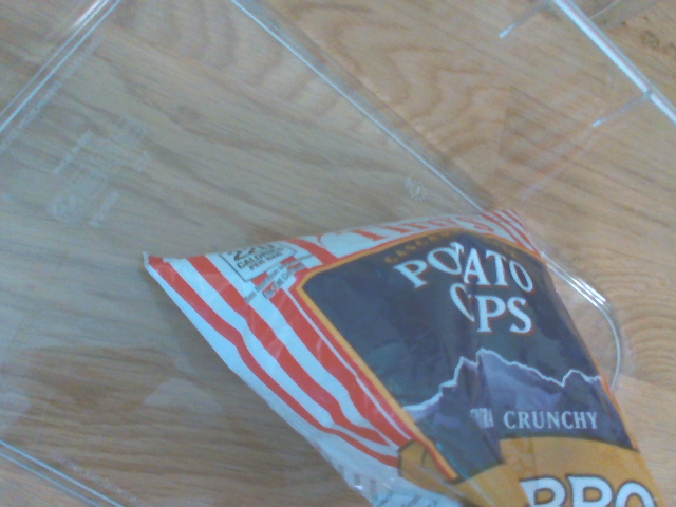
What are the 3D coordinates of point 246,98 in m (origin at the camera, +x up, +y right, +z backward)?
(0.050, -0.031, -0.216)

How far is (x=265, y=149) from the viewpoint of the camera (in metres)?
0.216

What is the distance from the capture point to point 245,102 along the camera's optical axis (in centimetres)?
21.5

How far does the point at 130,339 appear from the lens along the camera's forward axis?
0.188m

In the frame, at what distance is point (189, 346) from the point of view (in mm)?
195

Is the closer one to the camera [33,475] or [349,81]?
[33,475]

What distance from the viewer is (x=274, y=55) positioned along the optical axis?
0.223 metres

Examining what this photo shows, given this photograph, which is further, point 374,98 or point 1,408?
point 374,98

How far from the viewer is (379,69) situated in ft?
0.792

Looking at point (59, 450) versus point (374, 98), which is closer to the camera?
point (59, 450)

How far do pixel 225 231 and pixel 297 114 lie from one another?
0.050 meters

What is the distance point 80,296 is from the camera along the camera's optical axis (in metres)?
0.184

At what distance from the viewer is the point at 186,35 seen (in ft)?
0.688

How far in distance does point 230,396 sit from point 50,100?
4.05 inches

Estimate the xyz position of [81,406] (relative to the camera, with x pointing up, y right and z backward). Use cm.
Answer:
(-4.4, -7.2, -18.0)

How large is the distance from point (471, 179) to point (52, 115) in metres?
0.151

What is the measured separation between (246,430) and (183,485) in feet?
0.078

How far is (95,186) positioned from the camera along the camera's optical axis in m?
0.191

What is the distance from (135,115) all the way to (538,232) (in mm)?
163

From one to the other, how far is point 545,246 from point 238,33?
147mm

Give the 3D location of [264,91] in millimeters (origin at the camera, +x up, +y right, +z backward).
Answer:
(53, -26, -219)
